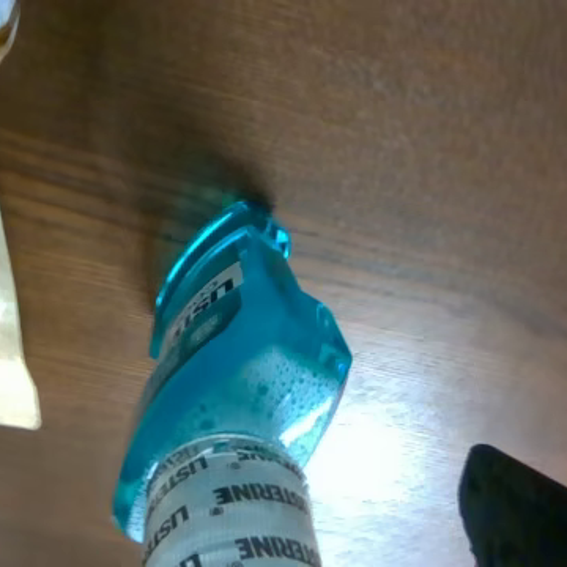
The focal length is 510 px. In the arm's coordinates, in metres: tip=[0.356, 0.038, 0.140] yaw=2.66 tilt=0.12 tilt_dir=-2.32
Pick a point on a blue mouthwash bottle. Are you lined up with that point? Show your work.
Blue mouthwash bottle: at (248, 323)
Where the gripper would land: (216, 470)
Offset right in the picture ≈ 0.009 m
Offset up in the picture ≈ 0.016 m
Picture right, in the arm's axes = (cos(yaw), sin(yaw)) = (cos(2.66), sin(2.66)) = (-0.886, 0.463)
Picture up, in the arm's axes = (-sin(yaw), cos(yaw)) = (-0.463, -0.886)
Move = offset right * picture right + offset up * picture up = 0.009 * (-0.886, 0.463) + 0.016 * (-0.463, -0.886) = (-0.015, -0.010) m
New position = tip + move = (0.356, 0.038) + (-0.015, -0.010) = (0.341, 0.028) m
Distance to move = sqrt((-0.015)^2 + (-0.010)^2) = 0.018 m
Lined up (within 0.02 m)? 0.018 < 0.02, so yes
